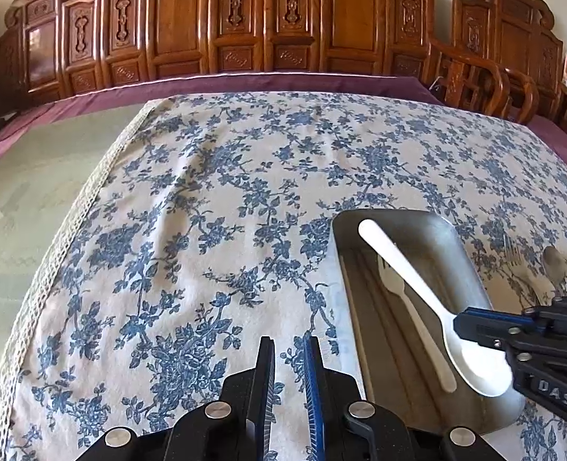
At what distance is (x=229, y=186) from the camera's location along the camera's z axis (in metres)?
0.41

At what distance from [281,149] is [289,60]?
924mm

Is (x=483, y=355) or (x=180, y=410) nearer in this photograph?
(x=483, y=355)

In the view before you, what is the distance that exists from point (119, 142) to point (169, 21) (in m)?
0.94

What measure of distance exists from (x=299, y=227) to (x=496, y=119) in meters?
0.71

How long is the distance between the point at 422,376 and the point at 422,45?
1383mm

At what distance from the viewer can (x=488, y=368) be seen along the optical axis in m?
0.16

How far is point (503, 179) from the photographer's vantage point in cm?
46.3

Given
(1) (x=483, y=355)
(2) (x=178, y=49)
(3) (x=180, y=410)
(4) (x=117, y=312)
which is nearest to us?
(1) (x=483, y=355)

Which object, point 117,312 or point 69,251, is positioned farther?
point 69,251

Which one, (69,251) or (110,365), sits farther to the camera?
(69,251)

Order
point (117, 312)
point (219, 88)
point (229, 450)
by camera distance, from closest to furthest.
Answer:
1. point (229, 450)
2. point (117, 312)
3. point (219, 88)

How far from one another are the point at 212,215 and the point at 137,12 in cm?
126.6

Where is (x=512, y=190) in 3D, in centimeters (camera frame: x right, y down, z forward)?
(37.4, -7.6, 43.9)

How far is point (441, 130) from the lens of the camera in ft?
1.91

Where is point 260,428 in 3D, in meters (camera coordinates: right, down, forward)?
(-0.006, 0.051, 0.073)

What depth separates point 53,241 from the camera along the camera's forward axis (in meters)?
0.33

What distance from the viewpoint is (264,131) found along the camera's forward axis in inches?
20.62

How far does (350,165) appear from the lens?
0.45 metres

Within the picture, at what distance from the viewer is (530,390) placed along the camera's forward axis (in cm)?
10.0

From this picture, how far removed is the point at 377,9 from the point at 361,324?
4.354 feet

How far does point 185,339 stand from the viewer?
0.25 meters

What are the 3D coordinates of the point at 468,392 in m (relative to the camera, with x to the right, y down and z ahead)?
(0.155, 0.131, 0.214)
